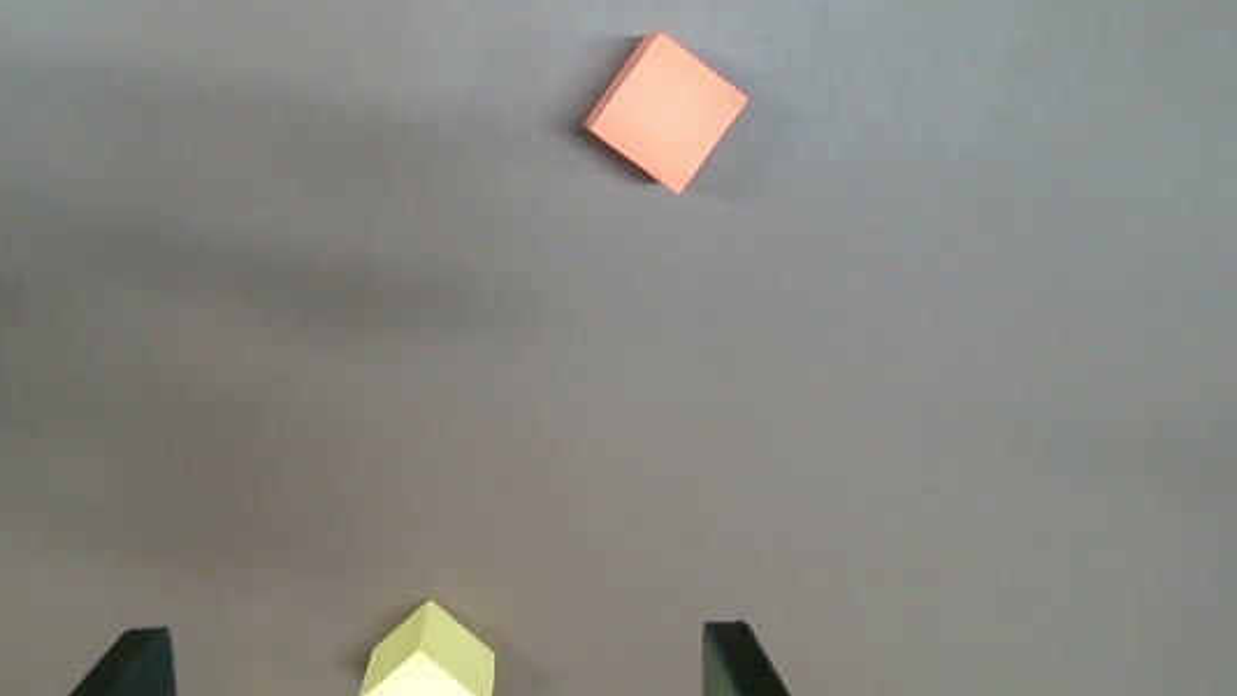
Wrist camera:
width of the loose orange cube at [669, 110]? Tell me briefly.

I'd say 64 mm.

What depth would a depth sensor at the camera report for the loose yellow cube at [428, 683]? Tell me briefly.

Roughly 565 mm from the viewpoint.

how far away is the loose orange cube at [669, 110] from the camera in this shot
Tell me briefly.

471 mm from the camera.

